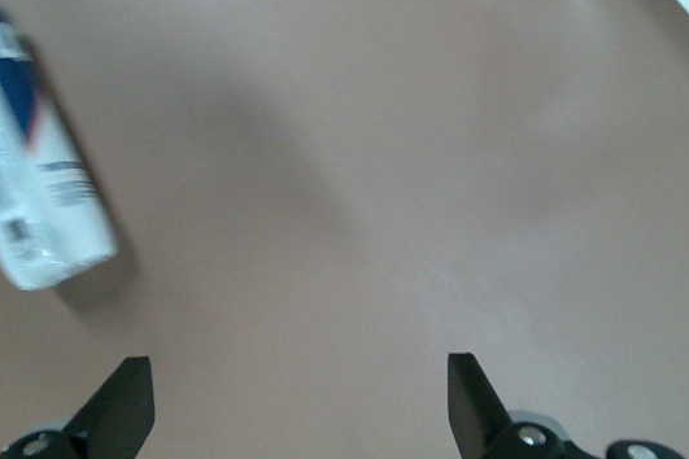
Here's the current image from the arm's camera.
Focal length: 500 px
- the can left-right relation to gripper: left
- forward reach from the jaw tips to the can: 191 millimetres
